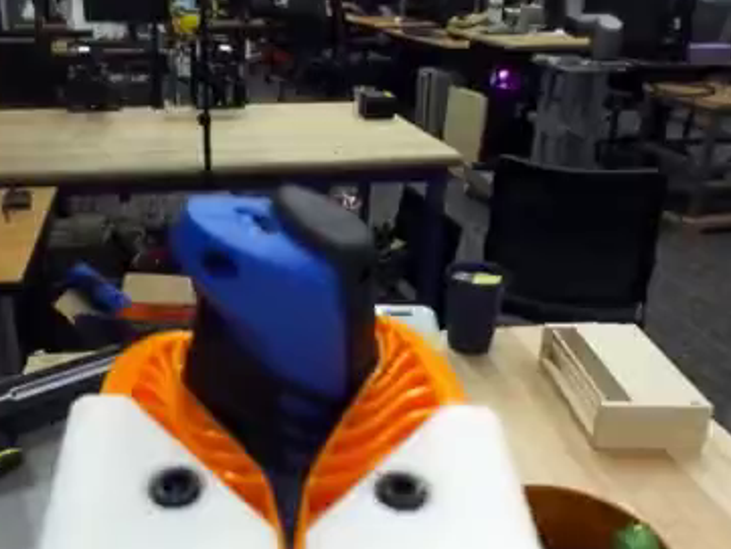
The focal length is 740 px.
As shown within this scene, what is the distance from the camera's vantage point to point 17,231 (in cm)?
166.8

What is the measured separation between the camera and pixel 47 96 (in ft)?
11.331

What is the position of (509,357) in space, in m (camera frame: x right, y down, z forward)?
(0.183, 0.109, 0.992)

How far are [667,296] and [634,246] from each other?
1.412m

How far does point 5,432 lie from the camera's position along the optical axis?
0.272 m

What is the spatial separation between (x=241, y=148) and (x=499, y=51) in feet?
8.097

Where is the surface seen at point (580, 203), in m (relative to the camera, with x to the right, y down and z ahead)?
(0.562, -0.188, 2.066)

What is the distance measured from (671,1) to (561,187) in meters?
2.822

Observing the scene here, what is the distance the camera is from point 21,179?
223.4cm

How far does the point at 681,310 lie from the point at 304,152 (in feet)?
5.852

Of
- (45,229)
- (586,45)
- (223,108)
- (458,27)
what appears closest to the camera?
(45,229)

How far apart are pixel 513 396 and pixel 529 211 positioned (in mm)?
1264

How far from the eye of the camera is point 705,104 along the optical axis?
3.880 meters

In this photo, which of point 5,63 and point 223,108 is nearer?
point 223,108

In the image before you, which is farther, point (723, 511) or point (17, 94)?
point (17, 94)

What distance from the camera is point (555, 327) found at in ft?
3.151

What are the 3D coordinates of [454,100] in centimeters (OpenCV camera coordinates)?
(48.2, -97.1, 425.1)

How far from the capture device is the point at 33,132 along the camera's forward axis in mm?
2734

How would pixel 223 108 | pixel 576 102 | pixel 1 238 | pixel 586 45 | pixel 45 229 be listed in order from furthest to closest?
pixel 586 45 → pixel 576 102 → pixel 223 108 → pixel 45 229 → pixel 1 238

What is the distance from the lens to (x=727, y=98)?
13.004 ft

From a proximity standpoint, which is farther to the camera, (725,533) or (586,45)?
(586,45)

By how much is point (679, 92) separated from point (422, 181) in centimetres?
228.3

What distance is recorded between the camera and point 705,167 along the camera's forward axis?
4182 mm
